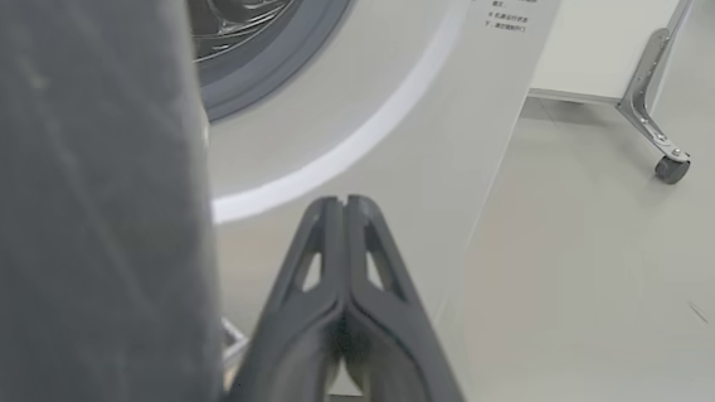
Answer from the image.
Of point (669, 272) and point (450, 61), which lies nearer to the camera? Answer: It's point (450, 61).
Give me the direct distance from point (499, 335) to point (450, 61). Answer: approx 0.465 metres
Tell me if point (599, 206) is beyond 0.65 metres from the camera. Answer: Yep.
Guess how far point (499, 335) is from the lens. Answer: Point (499, 335) sits about 0.772 metres away.
Distance of point (665, 103) from the lens? Answer: Estimated at 1.434 metres.
Depth reading at point (546, 185)? Answer: Maybe 1.060 metres.
How far back from the lens is point (380, 149)? Answer: Close to 0.434 metres.
